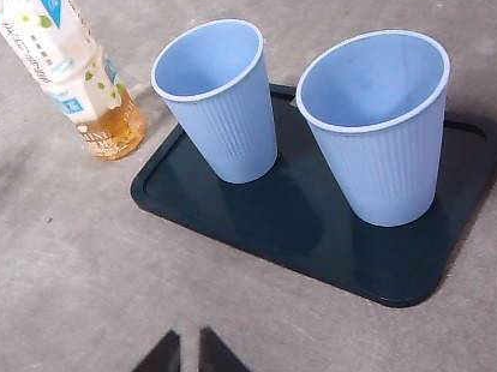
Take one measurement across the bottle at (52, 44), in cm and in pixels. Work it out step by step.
Actual size ~ 6.1 cm
Edges: (24, 65), (84, 22)
Size in pixels = sqrt((84 - 24)**2 + (65 - 22)**2) = 74 px
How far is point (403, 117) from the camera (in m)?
0.283
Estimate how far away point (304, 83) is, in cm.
33.0
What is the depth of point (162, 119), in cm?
54.1
